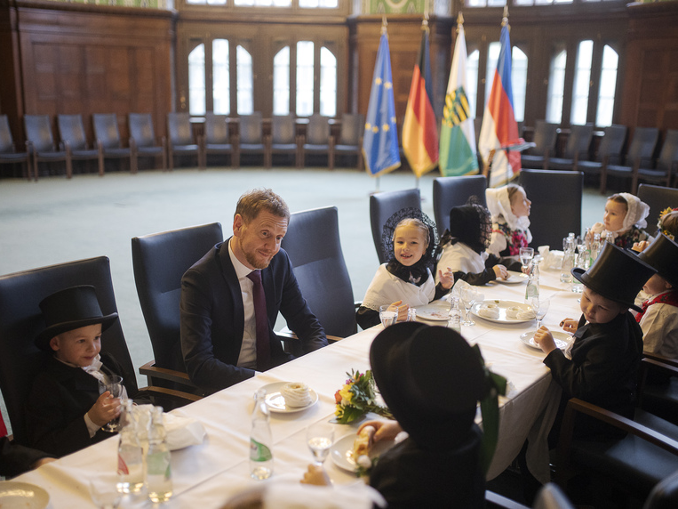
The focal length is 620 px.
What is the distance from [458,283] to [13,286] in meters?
1.99

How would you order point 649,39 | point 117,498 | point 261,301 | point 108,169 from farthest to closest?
point 108,169
point 649,39
point 261,301
point 117,498

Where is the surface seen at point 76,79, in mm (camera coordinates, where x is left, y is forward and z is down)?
(4911, 11637, -3272)

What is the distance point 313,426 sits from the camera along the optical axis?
1719 mm

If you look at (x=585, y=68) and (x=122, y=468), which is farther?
(x=585, y=68)

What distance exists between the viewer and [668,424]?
261 centimetres

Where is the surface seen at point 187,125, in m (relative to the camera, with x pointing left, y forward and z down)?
(3.02, 12.44, -2.58)

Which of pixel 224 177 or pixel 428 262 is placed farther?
pixel 224 177

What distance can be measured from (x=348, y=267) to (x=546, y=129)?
6640 millimetres

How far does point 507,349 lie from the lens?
2592 millimetres

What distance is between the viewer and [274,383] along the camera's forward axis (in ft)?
7.11

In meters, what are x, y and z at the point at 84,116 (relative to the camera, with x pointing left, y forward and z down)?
(4.83, 11.79, -2.62)

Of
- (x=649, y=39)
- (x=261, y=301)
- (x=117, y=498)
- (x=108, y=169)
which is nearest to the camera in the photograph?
(x=117, y=498)

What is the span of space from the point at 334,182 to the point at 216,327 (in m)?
9.06

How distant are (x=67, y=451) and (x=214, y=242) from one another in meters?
1.20

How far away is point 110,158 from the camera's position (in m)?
12.3

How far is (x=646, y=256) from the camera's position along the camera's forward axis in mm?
2826

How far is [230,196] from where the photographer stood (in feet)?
32.5

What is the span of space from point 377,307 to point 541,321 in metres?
0.78

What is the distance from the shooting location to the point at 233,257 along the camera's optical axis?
2.68 metres

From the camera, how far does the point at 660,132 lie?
1048 cm

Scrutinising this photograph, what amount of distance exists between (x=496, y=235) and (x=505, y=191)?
35 cm

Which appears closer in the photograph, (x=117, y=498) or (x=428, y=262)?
(x=117, y=498)
